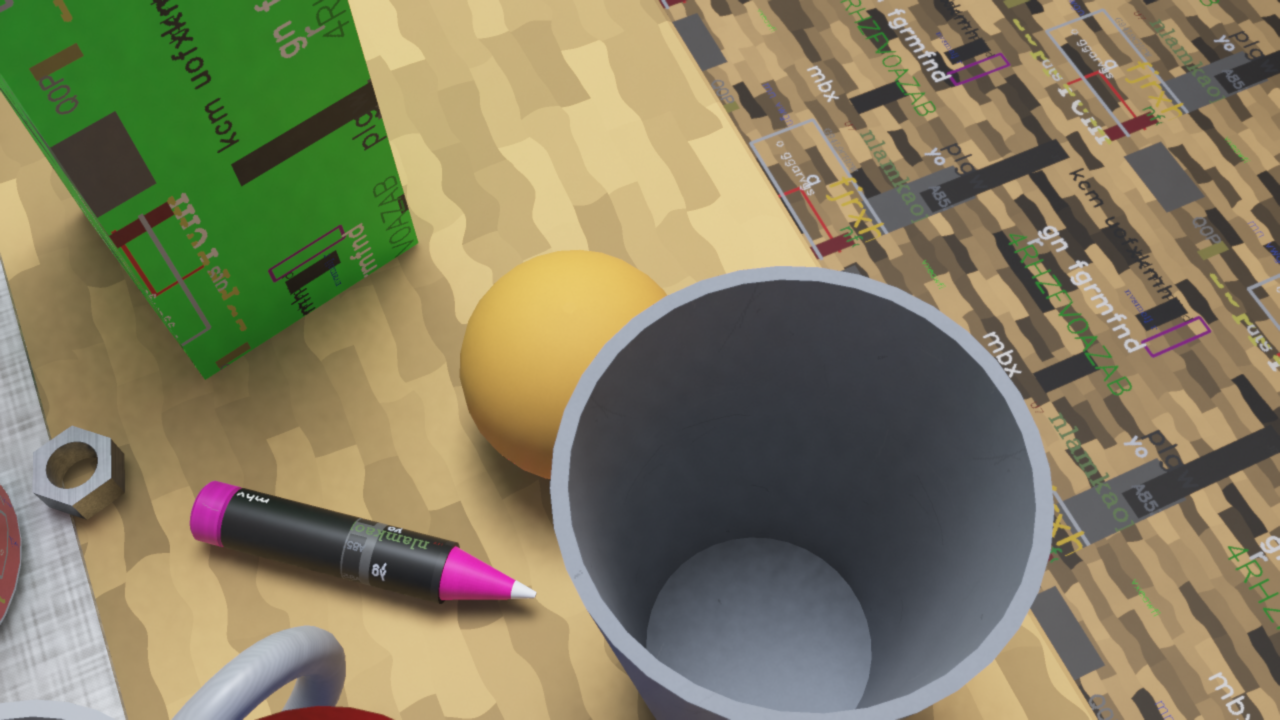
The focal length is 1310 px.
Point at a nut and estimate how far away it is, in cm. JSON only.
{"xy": [67, 455], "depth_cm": 33.7}
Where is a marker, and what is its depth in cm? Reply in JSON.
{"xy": [345, 546], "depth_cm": 31.6}
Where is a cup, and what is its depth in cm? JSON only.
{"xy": [800, 500], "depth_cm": 30.9}
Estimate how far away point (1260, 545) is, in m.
1.12
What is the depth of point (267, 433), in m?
0.35
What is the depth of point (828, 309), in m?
0.25
